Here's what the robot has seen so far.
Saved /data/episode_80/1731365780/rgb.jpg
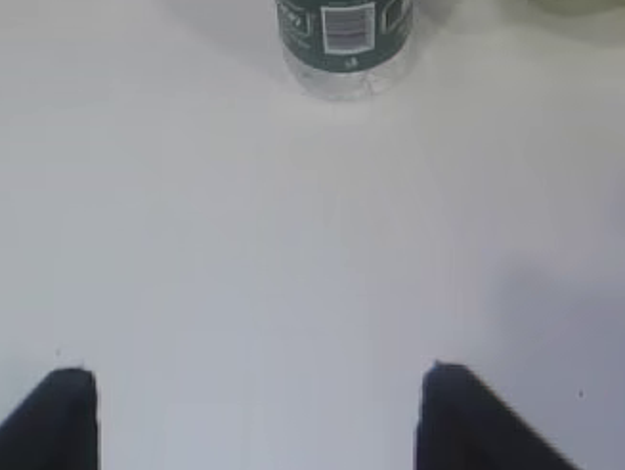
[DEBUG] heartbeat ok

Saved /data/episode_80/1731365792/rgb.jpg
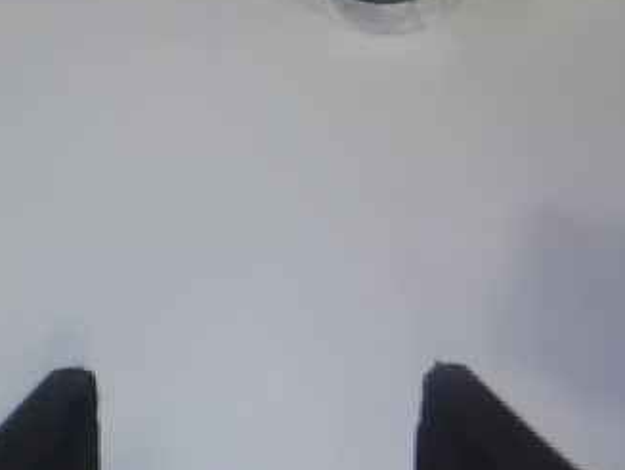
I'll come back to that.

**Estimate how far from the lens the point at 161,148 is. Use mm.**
About 394 millimeters

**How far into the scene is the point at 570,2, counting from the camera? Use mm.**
About 394 millimeters

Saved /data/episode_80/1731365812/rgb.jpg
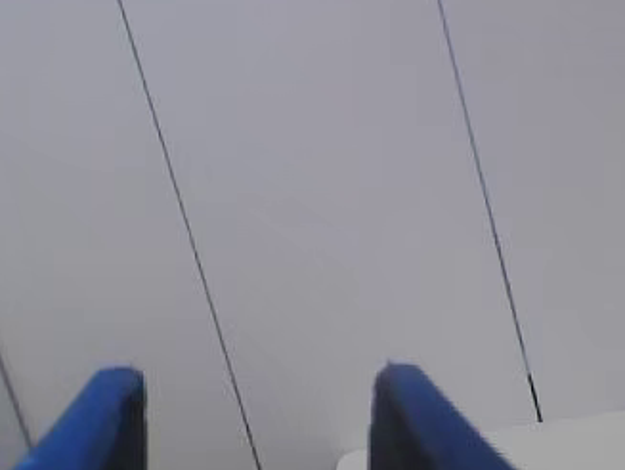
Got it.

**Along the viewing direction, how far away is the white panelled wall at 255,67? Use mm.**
About 1158 millimeters

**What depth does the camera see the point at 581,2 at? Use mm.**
About 1092 millimeters

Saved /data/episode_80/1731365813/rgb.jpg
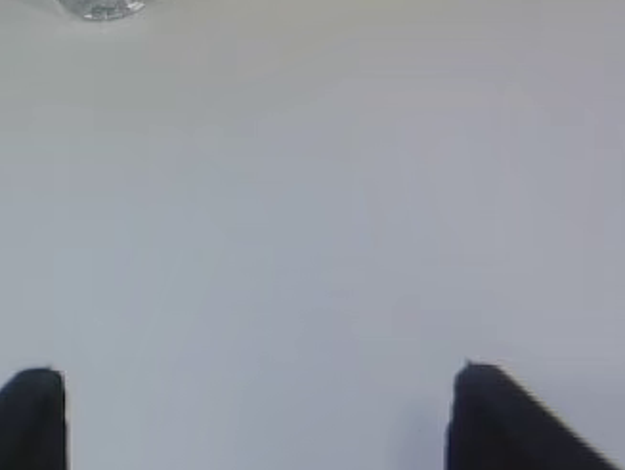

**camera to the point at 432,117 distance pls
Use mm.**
About 435 millimeters

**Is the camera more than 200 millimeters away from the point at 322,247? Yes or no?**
Yes

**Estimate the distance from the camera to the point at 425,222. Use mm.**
About 400 millimeters

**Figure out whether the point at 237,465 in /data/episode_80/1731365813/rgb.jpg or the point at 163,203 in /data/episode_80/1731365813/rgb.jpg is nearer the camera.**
The point at 237,465 in /data/episode_80/1731365813/rgb.jpg

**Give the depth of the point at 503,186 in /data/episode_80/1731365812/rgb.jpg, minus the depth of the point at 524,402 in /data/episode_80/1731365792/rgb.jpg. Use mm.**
825 millimeters

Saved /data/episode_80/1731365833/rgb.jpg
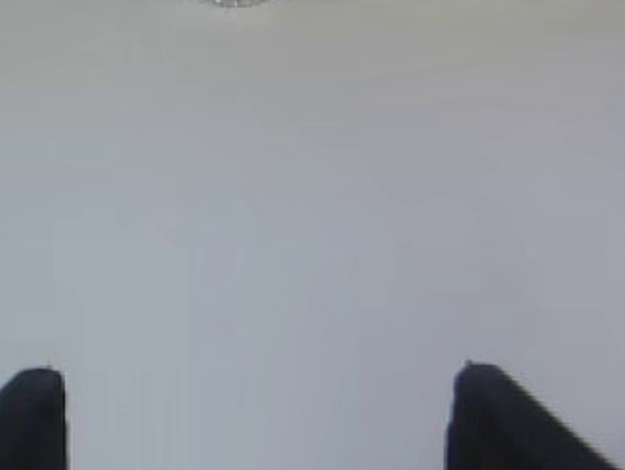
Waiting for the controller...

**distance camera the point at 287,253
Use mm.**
About 391 millimeters

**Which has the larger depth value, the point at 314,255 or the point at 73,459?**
The point at 314,255

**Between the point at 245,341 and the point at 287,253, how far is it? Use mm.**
About 44 millimeters

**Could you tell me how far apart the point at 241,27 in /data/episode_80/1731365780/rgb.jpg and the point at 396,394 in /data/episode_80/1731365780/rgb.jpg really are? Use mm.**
About 190 millimeters

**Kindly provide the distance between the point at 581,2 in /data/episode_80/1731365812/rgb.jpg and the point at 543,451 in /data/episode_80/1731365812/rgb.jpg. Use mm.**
About 535 millimeters

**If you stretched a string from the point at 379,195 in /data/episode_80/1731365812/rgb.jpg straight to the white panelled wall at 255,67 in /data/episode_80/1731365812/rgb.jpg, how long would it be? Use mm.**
About 223 millimeters

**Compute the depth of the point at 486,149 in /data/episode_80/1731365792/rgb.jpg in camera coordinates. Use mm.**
About 374 millimeters

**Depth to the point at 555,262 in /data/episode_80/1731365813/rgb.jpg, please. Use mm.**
About 388 millimeters

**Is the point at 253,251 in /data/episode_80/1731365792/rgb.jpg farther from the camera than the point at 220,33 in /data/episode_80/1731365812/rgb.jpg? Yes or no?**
No

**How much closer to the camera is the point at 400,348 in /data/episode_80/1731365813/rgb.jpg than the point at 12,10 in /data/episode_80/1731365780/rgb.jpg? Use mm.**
94 millimeters

